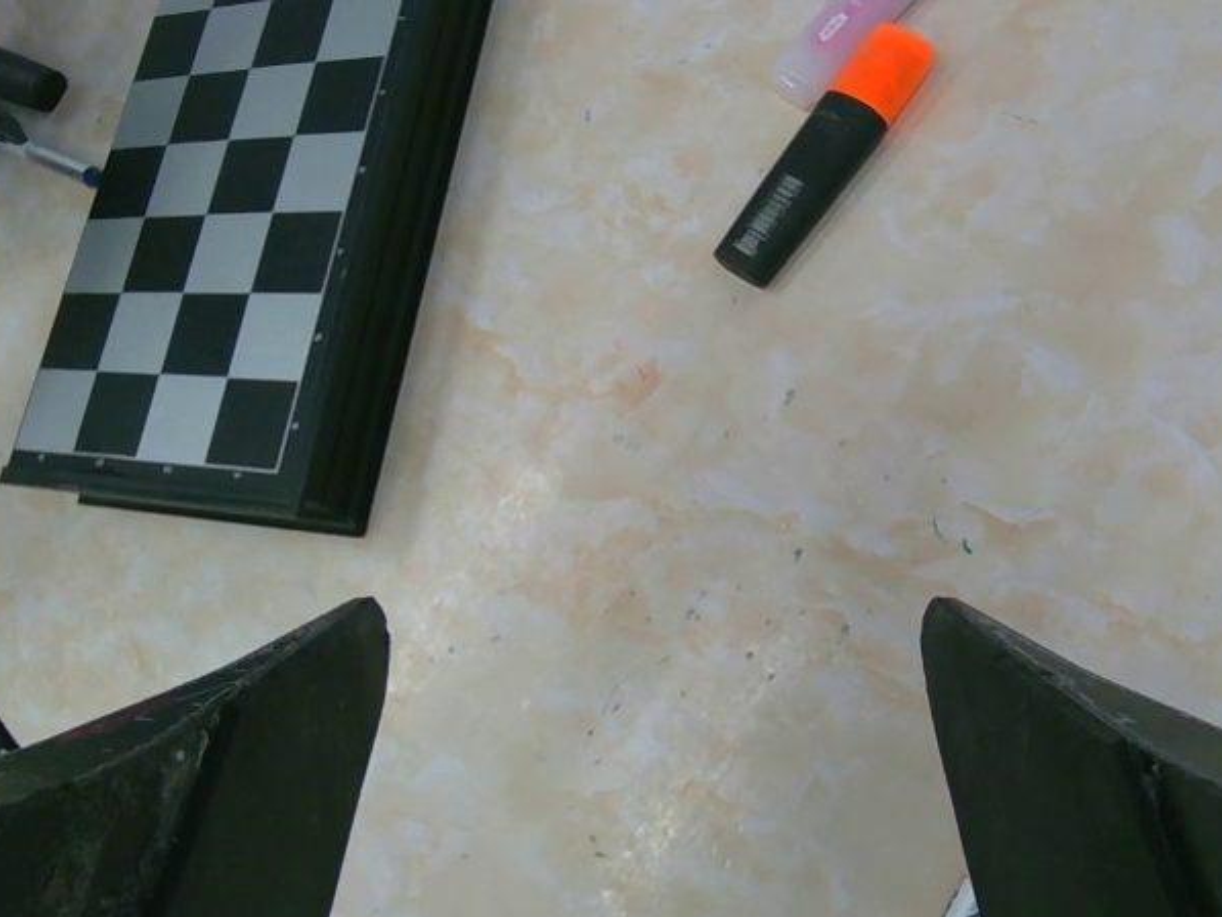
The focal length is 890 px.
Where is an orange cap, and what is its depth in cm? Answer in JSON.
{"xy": [885, 72], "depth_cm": 31.7}
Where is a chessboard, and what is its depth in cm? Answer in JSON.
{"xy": [209, 404], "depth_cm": 34.2}
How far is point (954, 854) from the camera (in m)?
0.261
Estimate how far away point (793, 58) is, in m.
0.334
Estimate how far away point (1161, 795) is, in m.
0.078
